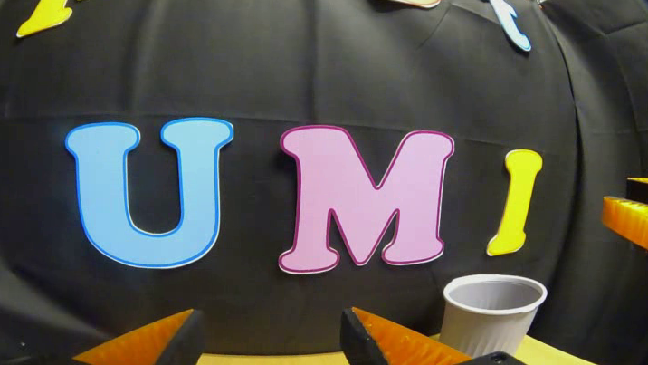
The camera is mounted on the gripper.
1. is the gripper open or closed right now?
it's open, with a wide gap between the fingers.
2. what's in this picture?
colorful cutout letters, including a blue u, a pink m and a yellow i, are on a black cloth backdrop, with a light grey cup-like container and orange-and-black gripper fingers in front.
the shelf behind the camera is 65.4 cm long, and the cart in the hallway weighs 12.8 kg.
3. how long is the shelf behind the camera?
it's 65.4 cm long.
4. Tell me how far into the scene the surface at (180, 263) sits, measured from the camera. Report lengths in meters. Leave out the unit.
0.442
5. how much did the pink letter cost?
i can't tell its price from a photo.
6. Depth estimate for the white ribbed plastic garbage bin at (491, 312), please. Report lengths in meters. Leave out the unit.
0.388
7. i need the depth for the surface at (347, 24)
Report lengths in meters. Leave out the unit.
0.504
